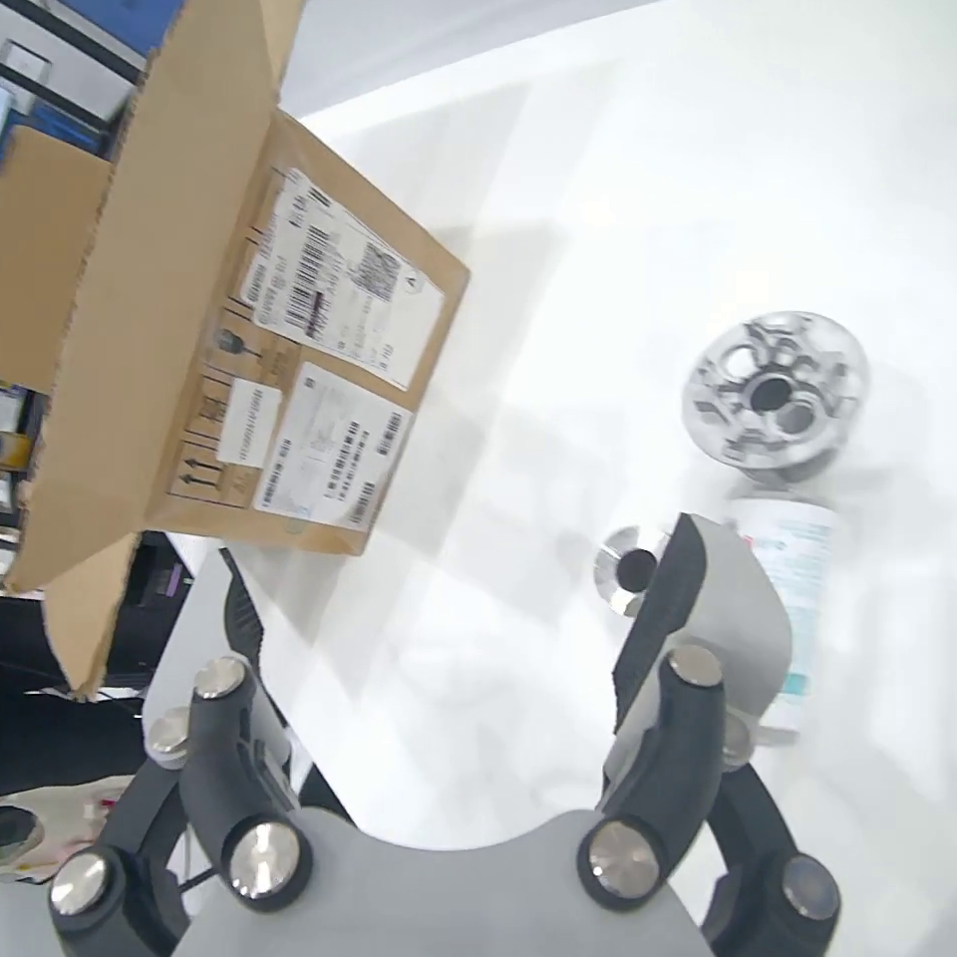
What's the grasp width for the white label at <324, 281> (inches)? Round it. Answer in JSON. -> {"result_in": 3}
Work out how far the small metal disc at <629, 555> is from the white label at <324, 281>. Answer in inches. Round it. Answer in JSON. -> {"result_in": 9}
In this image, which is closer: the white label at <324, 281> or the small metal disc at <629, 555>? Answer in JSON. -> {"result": "small metal disc"}
